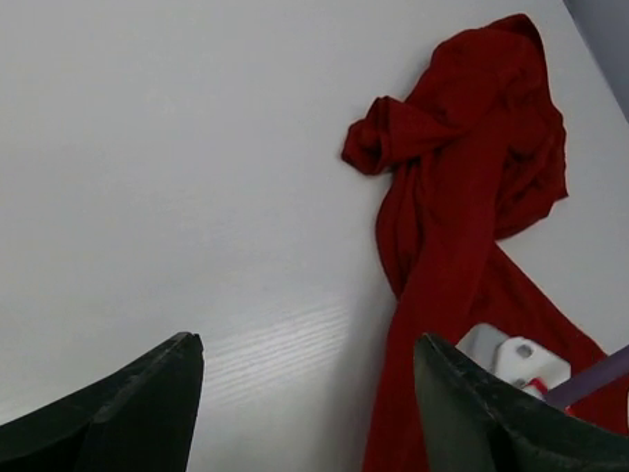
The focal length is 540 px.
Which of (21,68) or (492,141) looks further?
(492,141)

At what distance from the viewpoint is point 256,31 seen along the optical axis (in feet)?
1.679

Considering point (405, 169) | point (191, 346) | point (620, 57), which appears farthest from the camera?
point (620, 57)

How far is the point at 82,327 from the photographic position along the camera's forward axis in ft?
1.167

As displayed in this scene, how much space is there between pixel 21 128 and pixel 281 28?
25.1 cm

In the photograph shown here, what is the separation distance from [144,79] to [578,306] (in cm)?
46.7

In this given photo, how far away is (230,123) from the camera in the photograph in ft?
1.516

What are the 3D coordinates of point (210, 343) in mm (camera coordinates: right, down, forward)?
(-74, 78, 385)

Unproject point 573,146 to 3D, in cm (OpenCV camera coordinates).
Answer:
(30.9, -10.7, 64.6)

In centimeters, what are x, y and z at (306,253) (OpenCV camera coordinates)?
(-0.7, 1.5, 44.4)

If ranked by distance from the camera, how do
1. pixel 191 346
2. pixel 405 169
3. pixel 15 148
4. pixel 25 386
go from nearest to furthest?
pixel 191 346
pixel 25 386
pixel 15 148
pixel 405 169

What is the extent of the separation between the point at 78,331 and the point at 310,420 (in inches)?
6.82

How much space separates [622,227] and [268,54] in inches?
17.77

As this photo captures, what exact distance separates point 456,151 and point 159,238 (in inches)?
11.22

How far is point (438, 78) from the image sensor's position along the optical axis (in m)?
0.536

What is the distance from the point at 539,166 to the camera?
559mm

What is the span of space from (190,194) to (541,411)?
1.205 feet

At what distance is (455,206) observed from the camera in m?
0.484

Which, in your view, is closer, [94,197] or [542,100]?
[94,197]

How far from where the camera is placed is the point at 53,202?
1.245 ft

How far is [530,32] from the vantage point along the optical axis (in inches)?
25.56

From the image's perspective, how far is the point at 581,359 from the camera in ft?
1.681

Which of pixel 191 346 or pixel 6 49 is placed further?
pixel 6 49
